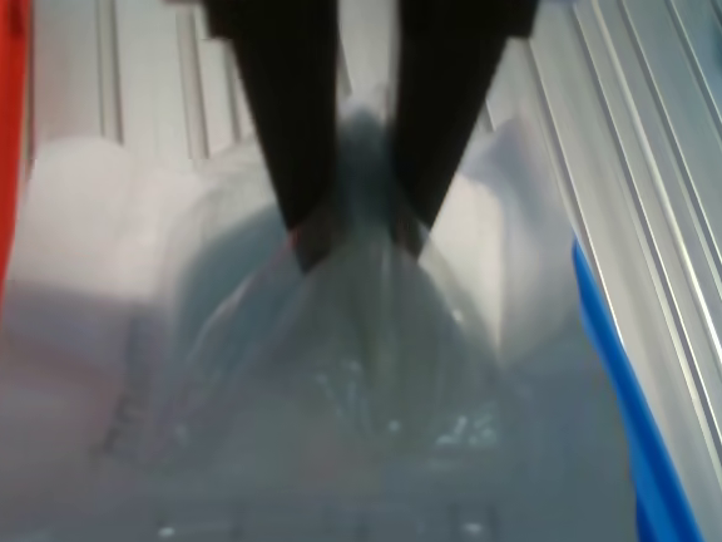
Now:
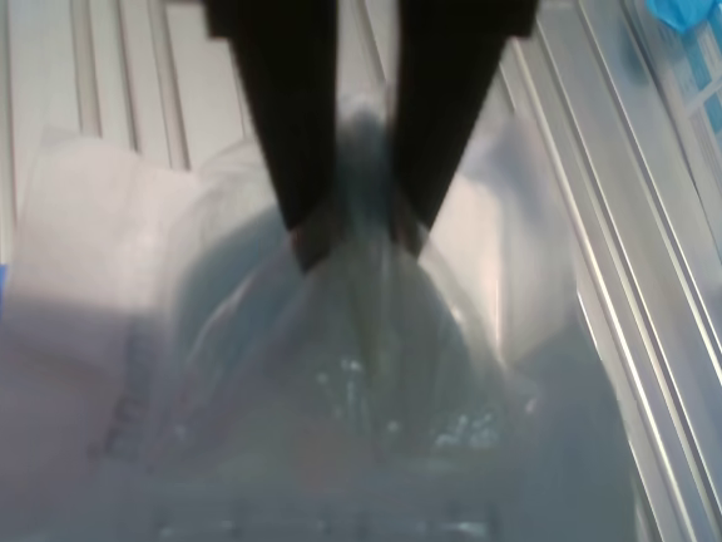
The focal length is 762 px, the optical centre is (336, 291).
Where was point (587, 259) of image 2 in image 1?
[680, 255]
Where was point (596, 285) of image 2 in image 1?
[689, 282]
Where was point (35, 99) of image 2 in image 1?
[138, 84]
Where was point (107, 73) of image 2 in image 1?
[206, 59]
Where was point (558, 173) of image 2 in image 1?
[651, 167]
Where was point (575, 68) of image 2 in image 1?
[668, 60]
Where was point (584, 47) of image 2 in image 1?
[677, 38]
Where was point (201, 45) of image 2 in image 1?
hidden
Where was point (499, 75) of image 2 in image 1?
[591, 66]
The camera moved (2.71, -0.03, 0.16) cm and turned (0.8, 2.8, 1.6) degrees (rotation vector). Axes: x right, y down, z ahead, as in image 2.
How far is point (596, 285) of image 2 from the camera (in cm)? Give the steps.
In image 1: (689, 282)
Lens distortion: small
Without the rotation = (689, 282) rotated by (-0.8, -2.8, -1.6) degrees = (644, 284)
Disparity in x = 644 − 596 = 48 px
Pixels from centre = 644 − 336 = 308 px
Depth = (focal length × move right − pixels from centre × move ahead) / disparity = (762 × 2.71 − 308 × 0.16) / 48 = (2065.02 − 49.28) / 48 = 2015.74 / 48 = 42.0 cm
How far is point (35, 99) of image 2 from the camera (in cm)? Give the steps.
In image 1: (138, 84)
Lens distortion: small
Without the rotation = (138, 84) rotated by (-0.8, -2.8, -1.6) degrees = (93, 99)
Disparity in x = 93 − 35 = 58 px
Pixels from centre = 93 − 336 = -243 px
Depth = (focal length × move right − pixels from centre × move ahead) / disparity = (762 × 2.71 − (-243) × 0.16) / 58 = (2065.02 − (-38.88)) / 58 = 2103.9 / 58 = 36.3 cm
